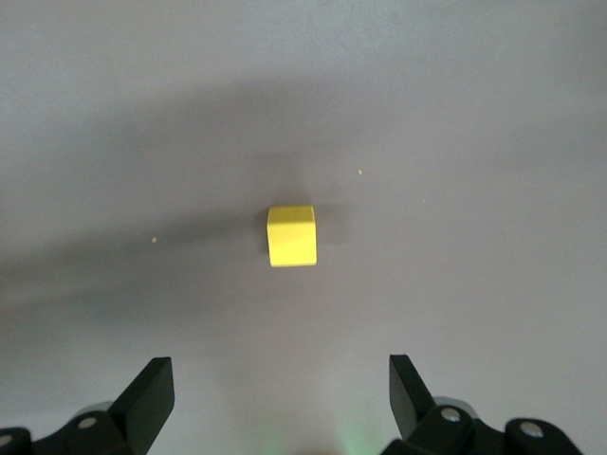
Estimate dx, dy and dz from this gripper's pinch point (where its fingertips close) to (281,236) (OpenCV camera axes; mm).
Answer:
(-14, -52, 213)

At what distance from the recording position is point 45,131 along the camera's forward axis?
1.225 ft

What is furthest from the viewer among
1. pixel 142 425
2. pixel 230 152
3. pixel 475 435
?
pixel 230 152

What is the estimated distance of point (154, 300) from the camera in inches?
18.26

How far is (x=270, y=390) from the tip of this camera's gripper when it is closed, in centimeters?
41.3

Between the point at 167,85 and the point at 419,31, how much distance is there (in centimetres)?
24.8

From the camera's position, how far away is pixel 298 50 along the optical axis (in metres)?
0.35

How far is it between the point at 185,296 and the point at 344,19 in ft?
1.18

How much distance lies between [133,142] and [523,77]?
1.317ft

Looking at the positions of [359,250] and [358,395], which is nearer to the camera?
[359,250]

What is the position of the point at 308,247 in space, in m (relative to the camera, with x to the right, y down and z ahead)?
(0.003, 0.020, 0.382)

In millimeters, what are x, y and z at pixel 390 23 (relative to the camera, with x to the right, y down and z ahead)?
(79, -192, 340)

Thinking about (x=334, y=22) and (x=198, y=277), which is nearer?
(x=334, y=22)

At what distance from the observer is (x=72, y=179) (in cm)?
39.5

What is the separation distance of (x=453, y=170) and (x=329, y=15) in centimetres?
20.4

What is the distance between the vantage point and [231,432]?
57.4 centimetres

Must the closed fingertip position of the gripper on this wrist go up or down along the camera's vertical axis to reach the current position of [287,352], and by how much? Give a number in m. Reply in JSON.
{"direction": "down", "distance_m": 0.110}

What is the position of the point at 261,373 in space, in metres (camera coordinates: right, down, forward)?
(-0.063, 0.205, 0.521)

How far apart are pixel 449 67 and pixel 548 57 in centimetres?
9.7

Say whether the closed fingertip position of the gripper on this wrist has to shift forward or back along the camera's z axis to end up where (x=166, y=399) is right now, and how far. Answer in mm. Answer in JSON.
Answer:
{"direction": "back", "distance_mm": 20}

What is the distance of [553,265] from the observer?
17.94 inches

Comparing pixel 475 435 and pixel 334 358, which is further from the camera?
pixel 334 358

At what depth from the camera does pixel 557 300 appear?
0.48 meters

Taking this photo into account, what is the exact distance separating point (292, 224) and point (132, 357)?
0.32 metres

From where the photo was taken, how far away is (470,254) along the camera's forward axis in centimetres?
44.6

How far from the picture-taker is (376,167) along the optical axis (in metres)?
0.40

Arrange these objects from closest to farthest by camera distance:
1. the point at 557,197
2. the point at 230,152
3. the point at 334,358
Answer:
the point at 230,152 → the point at 557,197 → the point at 334,358
